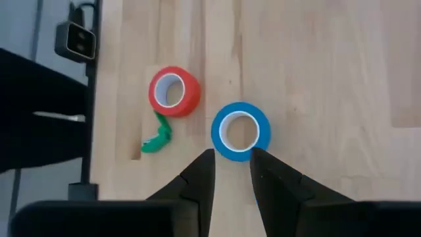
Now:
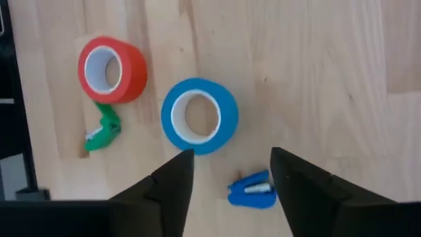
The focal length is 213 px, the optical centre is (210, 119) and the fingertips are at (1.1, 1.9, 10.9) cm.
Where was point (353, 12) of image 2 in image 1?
[364, 64]
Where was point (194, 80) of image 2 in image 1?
[240, 104]
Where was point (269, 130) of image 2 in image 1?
[295, 149]
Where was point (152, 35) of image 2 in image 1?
[208, 69]
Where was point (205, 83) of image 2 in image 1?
[249, 107]
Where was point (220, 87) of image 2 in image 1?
[259, 111]
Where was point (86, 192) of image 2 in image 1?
[131, 189]
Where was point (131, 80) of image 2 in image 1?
[190, 100]
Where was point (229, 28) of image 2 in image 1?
[269, 69]
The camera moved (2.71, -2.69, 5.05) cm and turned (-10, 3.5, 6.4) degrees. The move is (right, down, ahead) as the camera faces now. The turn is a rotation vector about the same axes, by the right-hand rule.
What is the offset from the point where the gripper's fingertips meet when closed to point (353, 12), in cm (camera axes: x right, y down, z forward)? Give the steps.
Match in image 1: (364, 64)
Lens distortion: small
Corrected for the turn = (364, 64) rotated by (10, -3.5, -6.4) degrees = (345, 8)
Parallax in x = 345 - 353 = -8 px, too small to triangulate
Depth ~ 15.3 cm
Right of the camera ~ 10.4 cm
Down from the camera ~ -7.8 cm
From the fingertips = (right, down, depth) - fingertips = (10.4, -7.8, 15.3) - (1.1, 1.9, 10.9) = (9.3, -9.7, 4.4) cm
Would the fingertips close on that exact spot? no
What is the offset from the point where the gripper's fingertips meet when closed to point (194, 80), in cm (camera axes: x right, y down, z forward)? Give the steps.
Match in image 1: (240, 104)
Lens distortion: small
Corrected for the turn = (240, 104) rotated by (10, -3.5, -6.4) degrees = (223, 63)
Parallax in x = 223 - 194 = 29 px
Pixels from centre = 223 - 210 = 13 px
Depth = (focal length * move right - pixels from centre * move ahead) / parallax = (213 * 2.71 - 13 * 5.05) / 29 = (577.23 - 65.65) / 29 = 511.58 / 29 = 17.6 cm
Right of the camera = (x - centre x) * depth / focal length = (194 - 210) * 17.6 / 213 = -1.3 cm
Down from the camera = (y - centre y) * depth / focal length = (80 - 119) * 17.6 / 213 = -3.2 cm
From the fingertips = (right, down, depth) - fingertips = (-1.3, -3.2, 17.6) - (1.1, 1.9, 10.9) = (-2.4, -5.1, 6.7) cm
Would the fingertips close on that exact spot? no
